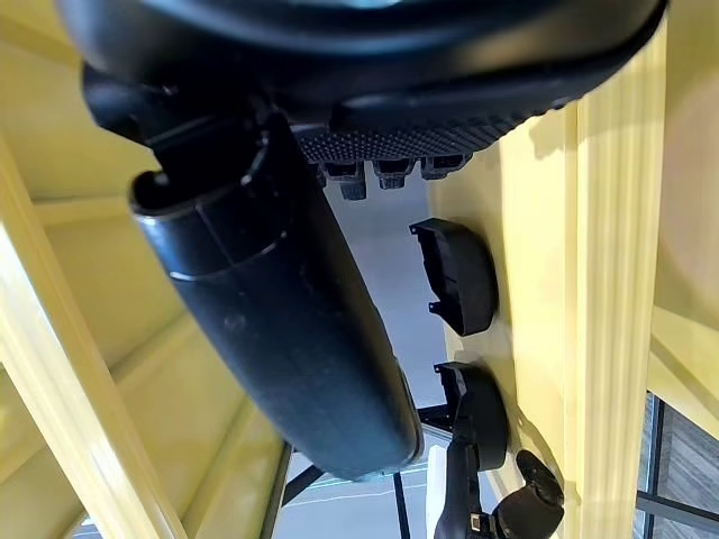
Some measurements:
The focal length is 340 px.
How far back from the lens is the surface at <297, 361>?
6.2 centimetres

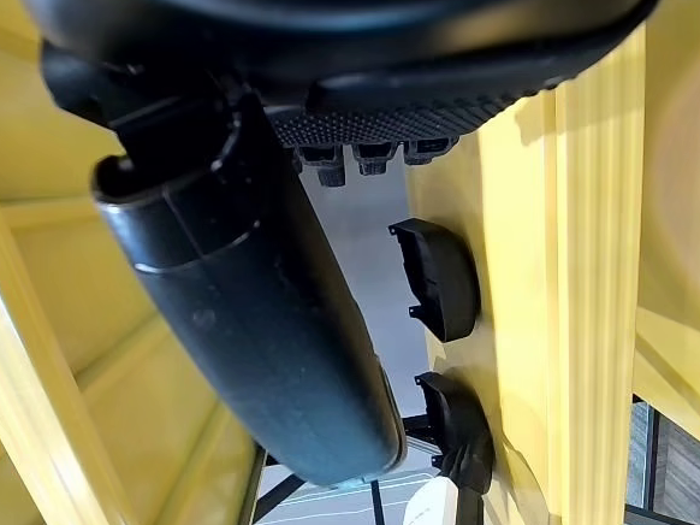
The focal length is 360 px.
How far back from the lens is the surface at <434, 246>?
35.0 centimetres

